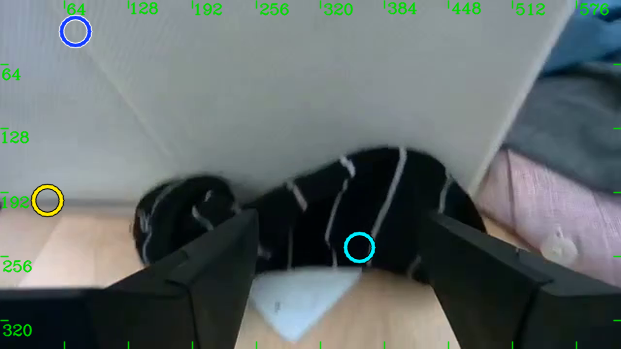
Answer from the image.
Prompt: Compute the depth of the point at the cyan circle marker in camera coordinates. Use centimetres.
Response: 13.7 centimeters

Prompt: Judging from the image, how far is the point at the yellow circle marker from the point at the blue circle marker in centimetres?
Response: 13.2 centimeters

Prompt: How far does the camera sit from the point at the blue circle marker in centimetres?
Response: 9.3 centimeters

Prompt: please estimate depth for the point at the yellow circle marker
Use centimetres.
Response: 18.0 centimeters

